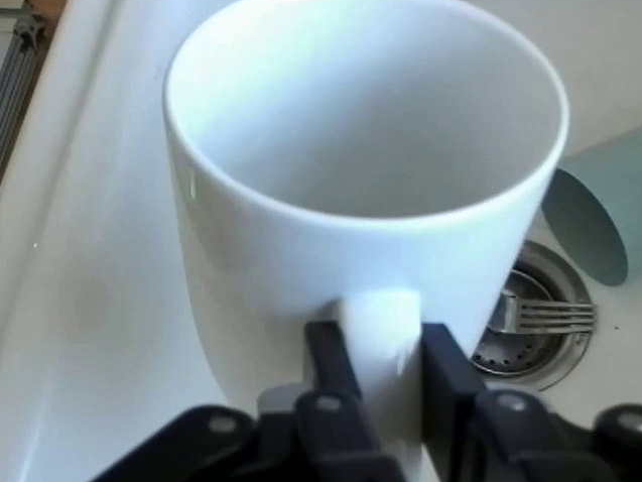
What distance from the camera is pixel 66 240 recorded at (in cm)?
36.1

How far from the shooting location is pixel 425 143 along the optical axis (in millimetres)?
212

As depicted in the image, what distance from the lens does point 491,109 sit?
194 millimetres

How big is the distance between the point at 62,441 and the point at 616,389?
0.336 meters

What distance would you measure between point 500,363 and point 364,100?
33.0 cm

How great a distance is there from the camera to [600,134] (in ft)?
1.743

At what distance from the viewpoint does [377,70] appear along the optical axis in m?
0.205

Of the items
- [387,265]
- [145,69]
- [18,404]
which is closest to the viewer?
[387,265]

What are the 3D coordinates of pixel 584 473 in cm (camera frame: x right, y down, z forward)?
(3.5, 3.2, 10.3)

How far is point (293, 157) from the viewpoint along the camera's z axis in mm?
217

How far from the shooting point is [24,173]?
375mm

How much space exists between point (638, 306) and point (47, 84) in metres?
0.384

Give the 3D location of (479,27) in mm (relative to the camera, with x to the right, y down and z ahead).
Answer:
(38, -52, 190)

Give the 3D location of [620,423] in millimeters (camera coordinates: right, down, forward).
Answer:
(48, 30, 124)

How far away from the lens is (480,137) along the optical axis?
199mm

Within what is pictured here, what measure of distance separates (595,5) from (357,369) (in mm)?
487

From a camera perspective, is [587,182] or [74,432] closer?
[74,432]

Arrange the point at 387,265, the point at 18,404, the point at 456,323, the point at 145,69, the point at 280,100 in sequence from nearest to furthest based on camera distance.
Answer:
the point at 387,265
the point at 456,323
the point at 280,100
the point at 18,404
the point at 145,69

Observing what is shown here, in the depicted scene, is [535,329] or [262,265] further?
[535,329]

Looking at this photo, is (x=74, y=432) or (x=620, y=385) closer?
(x=74, y=432)

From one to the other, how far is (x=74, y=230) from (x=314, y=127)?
0.639 ft

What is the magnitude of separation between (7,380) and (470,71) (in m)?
0.259

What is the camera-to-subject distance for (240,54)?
19.1cm
